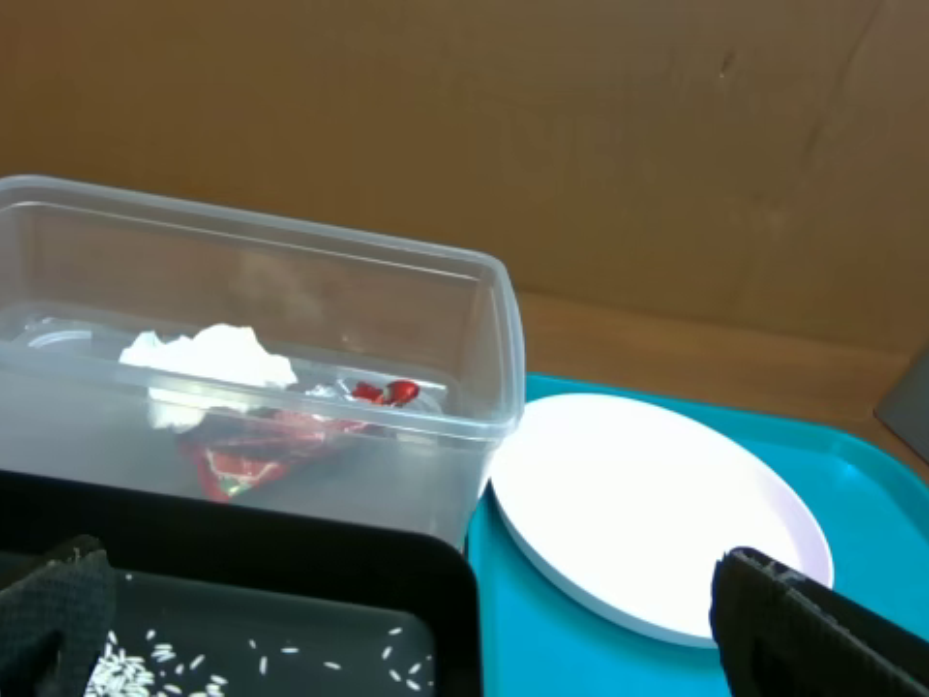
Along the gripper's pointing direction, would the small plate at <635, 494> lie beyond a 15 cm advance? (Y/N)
Y

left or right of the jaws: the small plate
Right for the small plate.

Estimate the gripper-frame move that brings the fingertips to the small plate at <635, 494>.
You'd move 12.9 cm to the right, 16.7 cm down and 22.4 cm forward.

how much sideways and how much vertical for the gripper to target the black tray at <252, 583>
7.2 cm to the left and 14.2 cm down.

